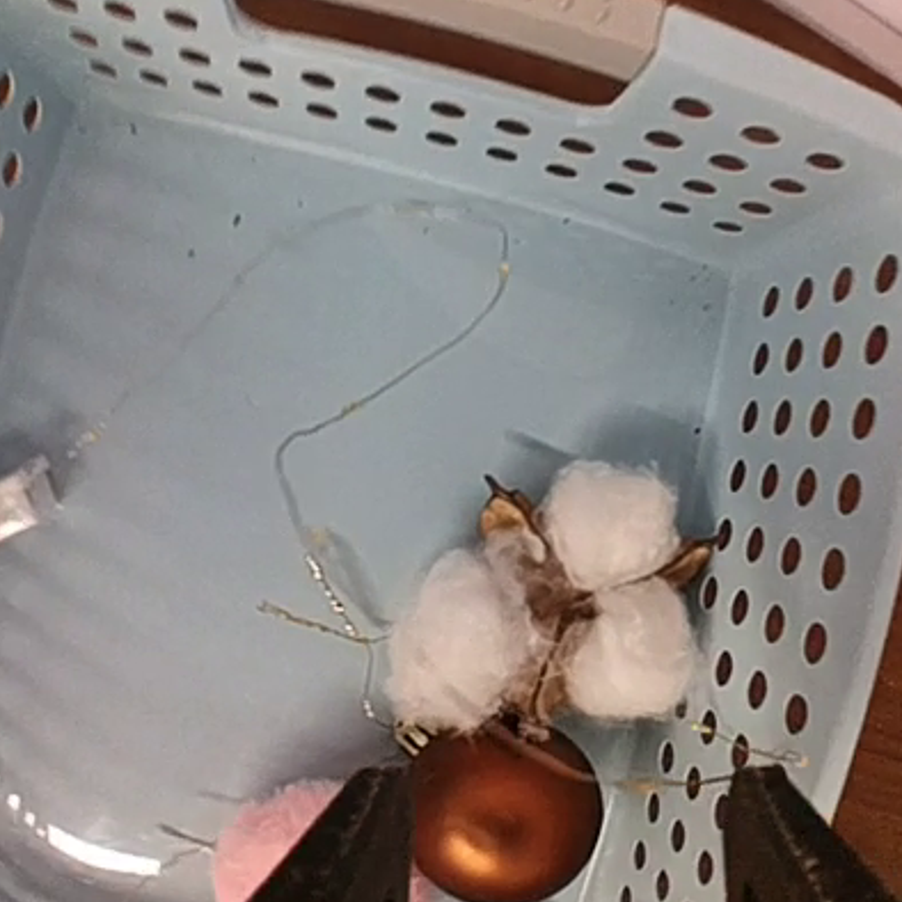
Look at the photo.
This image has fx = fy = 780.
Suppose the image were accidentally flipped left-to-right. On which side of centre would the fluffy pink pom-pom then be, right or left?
right
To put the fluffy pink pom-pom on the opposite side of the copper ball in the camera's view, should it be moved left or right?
right
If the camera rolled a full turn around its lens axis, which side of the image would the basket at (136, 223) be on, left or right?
left
